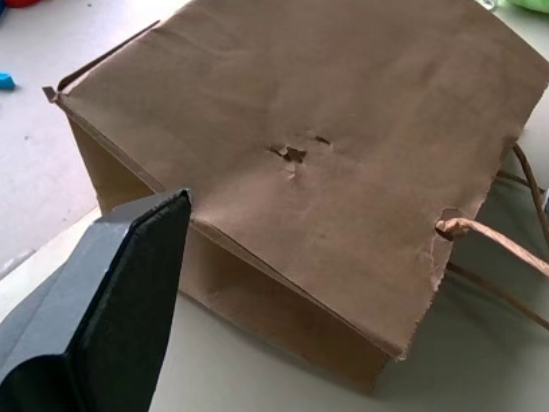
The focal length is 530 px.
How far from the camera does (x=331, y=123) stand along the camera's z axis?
209mm

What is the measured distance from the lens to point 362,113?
0.215 meters

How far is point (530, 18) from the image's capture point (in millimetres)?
369

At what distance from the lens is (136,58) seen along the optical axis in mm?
198

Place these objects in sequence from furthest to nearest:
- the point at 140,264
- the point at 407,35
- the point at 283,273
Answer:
1. the point at 407,35
2. the point at 283,273
3. the point at 140,264

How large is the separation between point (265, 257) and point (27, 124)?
0.211 m

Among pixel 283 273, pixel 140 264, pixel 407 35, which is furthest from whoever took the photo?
pixel 407 35

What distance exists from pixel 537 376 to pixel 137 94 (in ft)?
0.603

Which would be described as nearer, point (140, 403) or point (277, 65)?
point (140, 403)

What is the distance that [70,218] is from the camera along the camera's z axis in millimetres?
269

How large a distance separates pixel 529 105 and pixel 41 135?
0.265m

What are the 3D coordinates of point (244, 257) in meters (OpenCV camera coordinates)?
(-0.010, 0.017, 0.179)

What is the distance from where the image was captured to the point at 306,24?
0.229 metres

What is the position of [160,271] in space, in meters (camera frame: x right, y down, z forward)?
(-0.018, 0.011, 0.088)

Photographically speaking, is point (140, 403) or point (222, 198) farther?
point (222, 198)

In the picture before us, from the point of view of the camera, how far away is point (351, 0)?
0.242 meters

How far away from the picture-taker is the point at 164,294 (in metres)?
0.090

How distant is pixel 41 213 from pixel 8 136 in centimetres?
6.9

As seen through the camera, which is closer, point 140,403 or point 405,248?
point 140,403

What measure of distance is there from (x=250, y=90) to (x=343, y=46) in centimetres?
5.3

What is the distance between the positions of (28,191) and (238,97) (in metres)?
0.143

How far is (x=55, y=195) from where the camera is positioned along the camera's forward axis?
0.920ft

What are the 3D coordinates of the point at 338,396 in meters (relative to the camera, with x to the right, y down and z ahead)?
(0.024, 0.071, 0.197)
